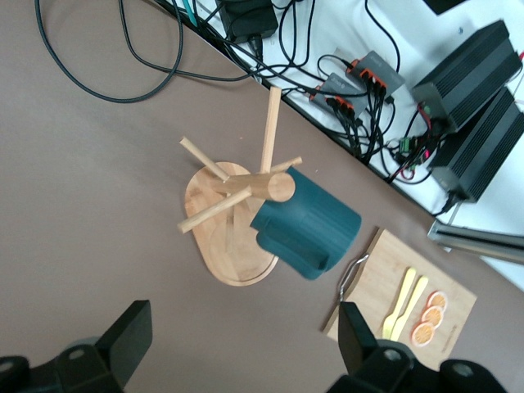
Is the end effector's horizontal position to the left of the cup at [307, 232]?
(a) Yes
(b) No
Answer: (a) Yes
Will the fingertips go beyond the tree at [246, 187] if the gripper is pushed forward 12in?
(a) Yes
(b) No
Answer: (a) Yes
